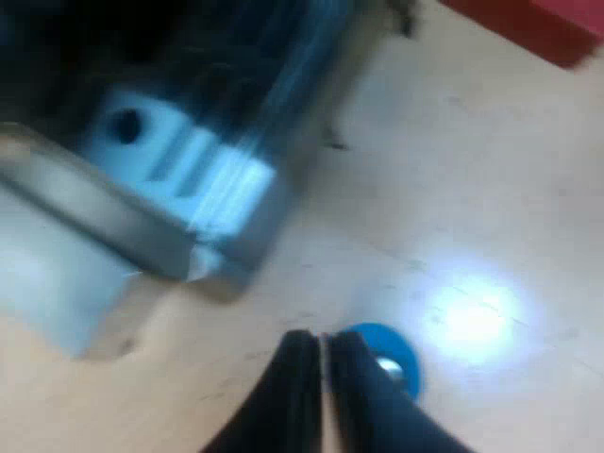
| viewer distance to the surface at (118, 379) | 12.4 inches. |
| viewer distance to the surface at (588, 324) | 11.6 inches. |
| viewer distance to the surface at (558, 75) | 12.6 inches. |
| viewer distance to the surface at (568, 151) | 12.3 inches. |
